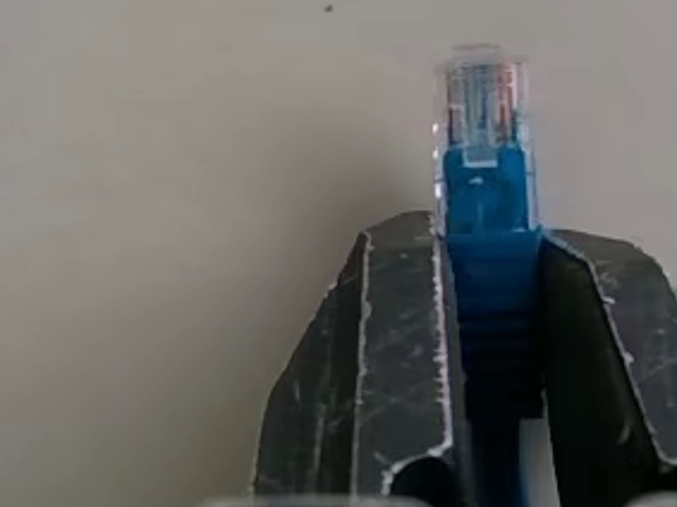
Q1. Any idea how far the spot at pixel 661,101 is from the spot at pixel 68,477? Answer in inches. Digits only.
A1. 3.2

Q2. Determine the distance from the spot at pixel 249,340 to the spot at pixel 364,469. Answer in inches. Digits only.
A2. 1.7

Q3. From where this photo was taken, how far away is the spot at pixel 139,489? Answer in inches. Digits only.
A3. 3.9

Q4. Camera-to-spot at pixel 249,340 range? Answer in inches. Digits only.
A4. 4.1

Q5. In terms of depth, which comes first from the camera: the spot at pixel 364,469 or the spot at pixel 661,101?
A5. spot at pixel 364,469

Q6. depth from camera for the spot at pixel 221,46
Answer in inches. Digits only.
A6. 4.9

